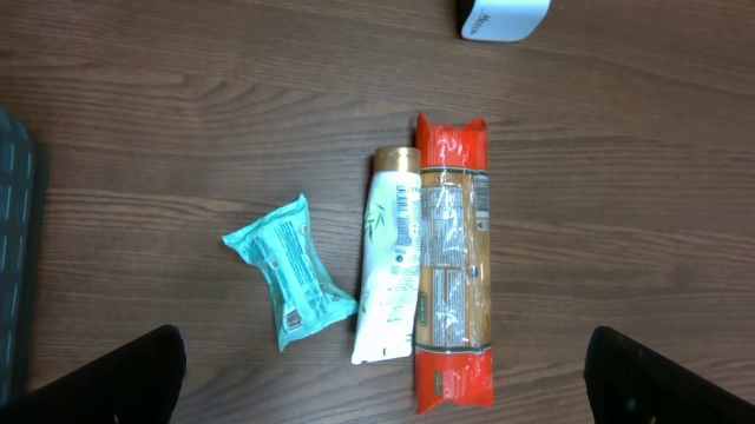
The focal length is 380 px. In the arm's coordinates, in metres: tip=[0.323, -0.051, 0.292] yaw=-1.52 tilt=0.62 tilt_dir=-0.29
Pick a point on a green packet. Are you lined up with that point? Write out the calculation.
Green packet: at (274, 243)
Going straight down, the gripper lands at: (308, 282)
Error right in the picture: about -0.031 m
Error up in the picture: about 0.035 m
Picture right, in the arm's axes = (cos(yaw), sin(yaw)) = (cos(-1.52), sin(-1.52)) = (0.051, -0.999)
Picture up, in the arm's axes = (-sin(yaw), cos(yaw)) = (0.999, 0.051)
Move = error right * picture right + error up * picture up = -0.031 * (0.051, -0.999) + 0.035 * (0.999, 0.051) = (0.033, 0.033) m
Target = tip + move = (0.323, -0.051) + (0.033, 0.033) = (0.356, -0.018) m
Length of the move = sqrt(0.033^2 + 0.033^2) = 0.047 m
Lined up (within 0.02 m)? 0.047 >= 0.02, so no
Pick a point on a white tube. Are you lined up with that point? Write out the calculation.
White tube: at (394, 205)
Going straight down, the gripper lands at: (308, 282)
Error right in the picture: about 0.080 m
Error up in the picture: about 0.074 m
Picture right, in the arm's axes = (cos(yaw), sin(yaw)) = (cos(-1.52), sin(-1.52)) = (0.051, -0.999)
Picture up, in the arm's axes = (-sin(yaw), cos(yaw)) = (0.999, 0.051)
Move = error right * picture right + error up * picture up = 0.080 * (0.051, -0.999) + 0.074 * (0.999, 0.051) = (0.078, -0.076) m
Target = tip + move = (0.323, -0.051) + (0.078, -0.076) = (0.401, -0.127) m
Length of the move = sqrt(0.078^2 + (-0.076)^2) = 0.109 m
Lined up (within 0.02 m)? 0.109 >= 0.02, so no
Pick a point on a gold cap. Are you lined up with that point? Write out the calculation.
Gold cap: at (396, 158)
Going straight down, the gripper lands at: (308, 282)
Error right in the picture: about 0.081 m
Error up in the picture: about 0.120 m
Picture right, in the arm's axes = (cos(yaw), sin(yaw)) = (cos(-1.52), sin(-1.52)) = (0.051, -0.999)
Picture up, in the arm's axes = (-sin(yaw), cos(yaw)) = (0.999, 0.051)
Move = error right * picture right + error up * picture up = 0.081 * (0.051, -0.999) + 0.120 * (0.999, 0.051) = (0.124, -0.075) m
Target = tip + move = (0.323, -0.051) + (0.124, -0.075) = (0.447, -0.126) m
Length of the move = sqrt(0.124^2 + (-0.075)^2) = 0.145 m
Lined up (within 0.02 m)? 0.145 >= 0.02, so no
